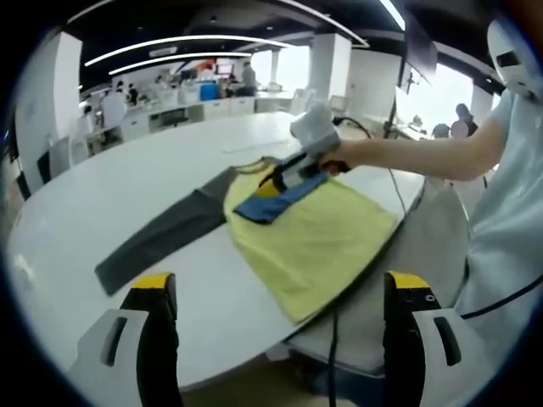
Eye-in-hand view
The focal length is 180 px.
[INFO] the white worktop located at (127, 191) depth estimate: 0.41 m
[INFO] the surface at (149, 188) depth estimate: 0.43 m
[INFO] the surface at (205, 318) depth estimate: 0.20 m
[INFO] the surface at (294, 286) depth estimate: 0.25 m
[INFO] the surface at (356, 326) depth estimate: 0.20 m
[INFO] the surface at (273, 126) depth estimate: 0.97 m
